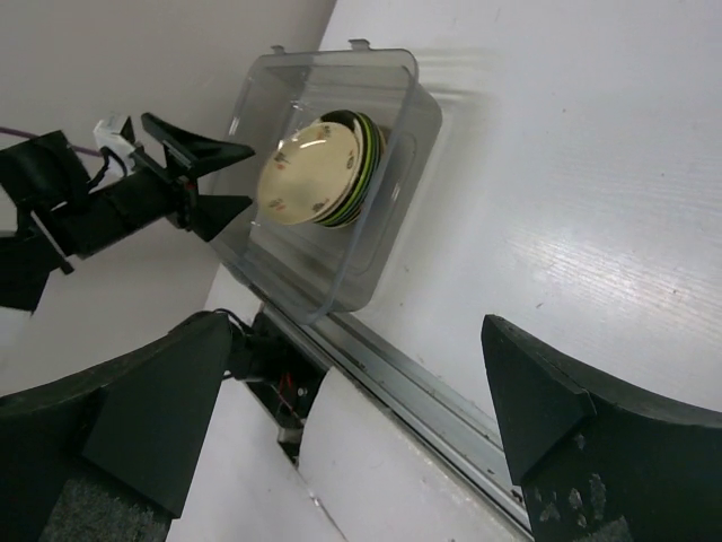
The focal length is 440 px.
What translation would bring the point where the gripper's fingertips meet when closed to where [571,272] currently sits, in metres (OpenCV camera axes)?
(0.172, -0.015, 0.216)

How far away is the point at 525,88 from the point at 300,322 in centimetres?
33.5

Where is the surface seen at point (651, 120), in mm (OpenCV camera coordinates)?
(220, -116, 343)

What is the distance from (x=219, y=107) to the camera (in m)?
0.755

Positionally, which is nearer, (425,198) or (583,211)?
(583,211)

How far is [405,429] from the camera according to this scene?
1.506 ft

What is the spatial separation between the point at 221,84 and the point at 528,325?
2.105 feet

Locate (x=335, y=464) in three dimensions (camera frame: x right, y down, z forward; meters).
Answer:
(-0.042, 0.230, 0.516)

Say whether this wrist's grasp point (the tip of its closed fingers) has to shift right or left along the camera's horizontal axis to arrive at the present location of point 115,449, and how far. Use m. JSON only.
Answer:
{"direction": "left", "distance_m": 0.043}

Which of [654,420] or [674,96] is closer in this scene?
[654,420]

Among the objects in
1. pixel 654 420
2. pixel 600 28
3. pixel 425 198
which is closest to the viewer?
pixel 654 420

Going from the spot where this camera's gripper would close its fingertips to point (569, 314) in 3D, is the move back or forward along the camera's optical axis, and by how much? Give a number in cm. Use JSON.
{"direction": "forward", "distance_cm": 21.1}

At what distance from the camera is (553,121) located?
15.96 inches

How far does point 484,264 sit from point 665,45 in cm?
22.8

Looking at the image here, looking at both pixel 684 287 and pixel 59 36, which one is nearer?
pixel 684 287

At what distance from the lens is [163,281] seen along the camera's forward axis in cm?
79.8

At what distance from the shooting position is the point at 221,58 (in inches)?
28.78

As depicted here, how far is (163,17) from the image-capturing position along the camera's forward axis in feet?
2.184

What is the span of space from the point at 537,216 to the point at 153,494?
37.2 centimetres

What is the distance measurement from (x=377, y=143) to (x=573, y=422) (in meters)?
0.480

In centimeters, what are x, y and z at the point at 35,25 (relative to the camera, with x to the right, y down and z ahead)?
(-45.0, -32.4, 58.8)

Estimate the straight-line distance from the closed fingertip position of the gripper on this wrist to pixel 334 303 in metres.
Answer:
0.337

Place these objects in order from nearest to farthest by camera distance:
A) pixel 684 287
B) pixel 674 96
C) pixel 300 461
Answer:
pixel 684 287 < pixel 674 96 < pixel 300 461

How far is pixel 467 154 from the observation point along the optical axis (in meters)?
0.471

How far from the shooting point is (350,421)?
51.1 cm

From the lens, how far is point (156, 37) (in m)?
0.669

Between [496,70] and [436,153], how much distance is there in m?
0.105
